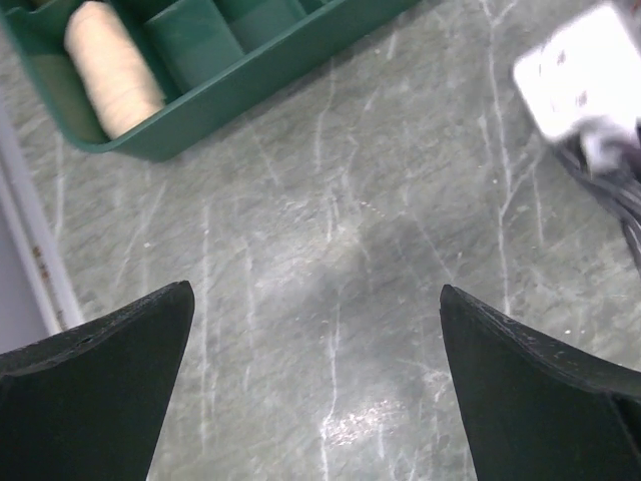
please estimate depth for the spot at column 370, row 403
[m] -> 0.334 m
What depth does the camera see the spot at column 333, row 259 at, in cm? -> 34.0 cm
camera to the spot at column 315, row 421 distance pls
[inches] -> 13.3 in
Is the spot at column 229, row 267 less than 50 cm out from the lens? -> Yes
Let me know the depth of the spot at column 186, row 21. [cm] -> 35.5 cm
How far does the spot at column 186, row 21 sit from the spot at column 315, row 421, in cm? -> 33.8 cm
